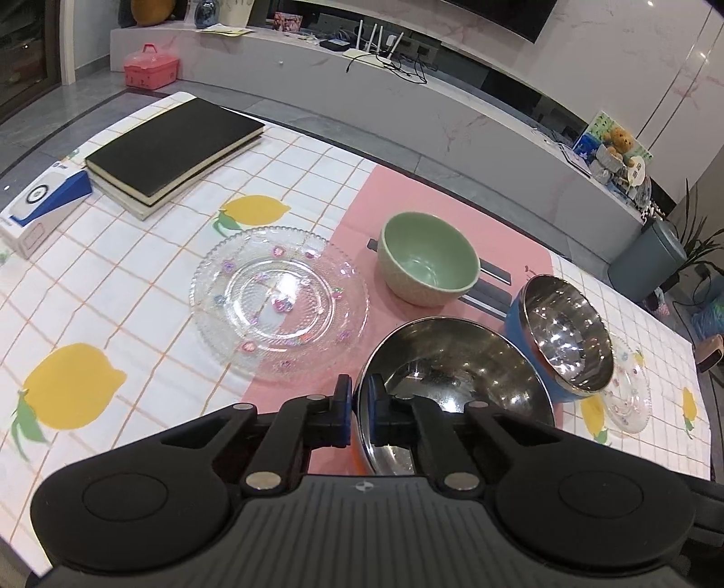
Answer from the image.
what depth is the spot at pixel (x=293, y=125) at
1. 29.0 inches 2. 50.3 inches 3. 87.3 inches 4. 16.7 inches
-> 2.
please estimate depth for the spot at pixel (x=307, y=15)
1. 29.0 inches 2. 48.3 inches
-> 2.
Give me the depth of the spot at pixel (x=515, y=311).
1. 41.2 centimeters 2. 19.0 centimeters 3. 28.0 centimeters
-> 3.
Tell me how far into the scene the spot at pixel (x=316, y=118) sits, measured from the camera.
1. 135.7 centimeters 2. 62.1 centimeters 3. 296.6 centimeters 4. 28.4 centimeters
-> 1.
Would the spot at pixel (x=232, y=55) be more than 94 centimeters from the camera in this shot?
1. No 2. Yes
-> 2.
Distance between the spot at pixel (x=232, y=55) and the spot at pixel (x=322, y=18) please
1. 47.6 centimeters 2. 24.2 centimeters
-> 1.
